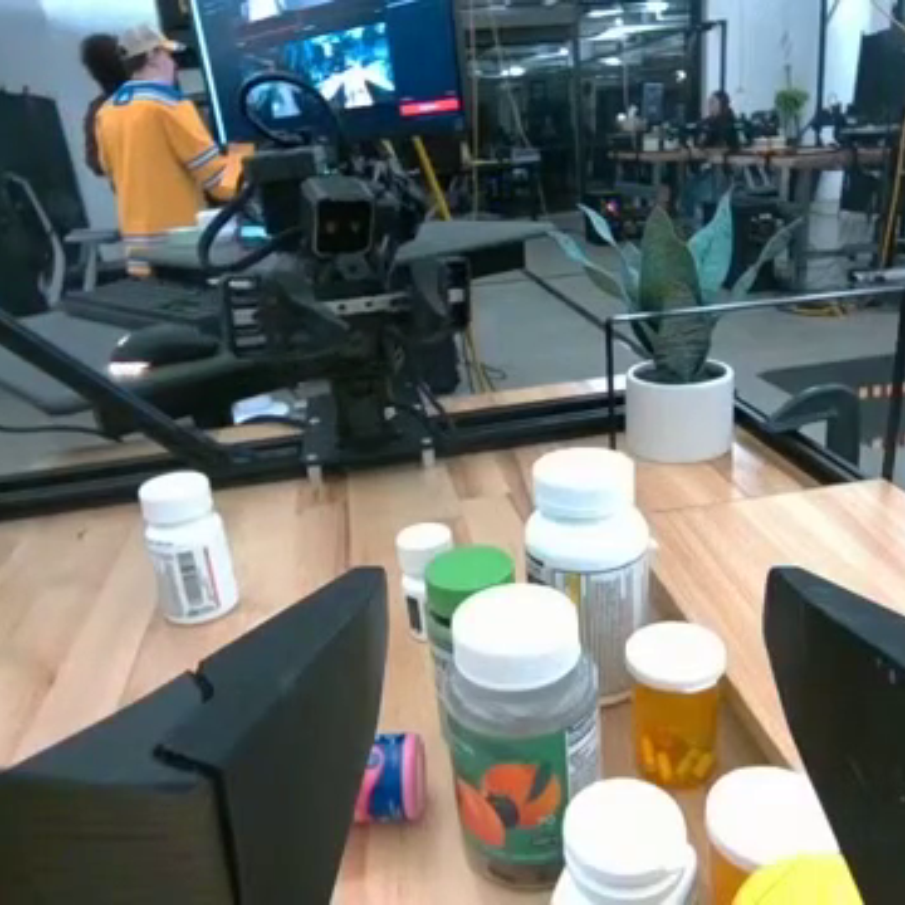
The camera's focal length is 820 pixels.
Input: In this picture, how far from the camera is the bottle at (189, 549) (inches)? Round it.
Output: 21 in
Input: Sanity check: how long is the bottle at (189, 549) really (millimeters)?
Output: 102 mm
